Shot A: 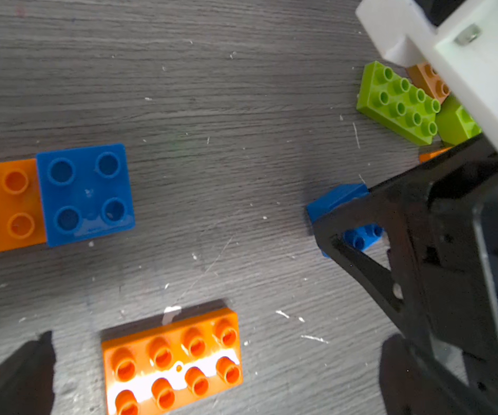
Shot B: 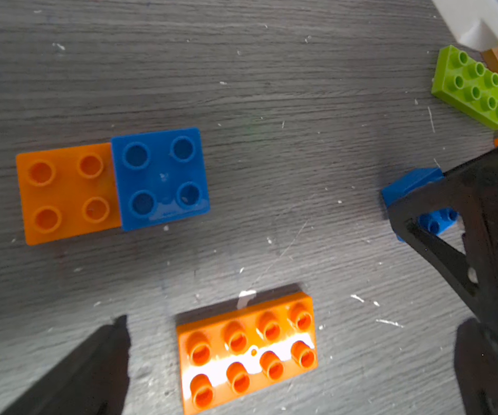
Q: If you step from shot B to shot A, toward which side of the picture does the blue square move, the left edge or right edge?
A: left edge
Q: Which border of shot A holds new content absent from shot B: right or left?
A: right
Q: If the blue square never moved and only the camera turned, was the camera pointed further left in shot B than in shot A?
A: yes
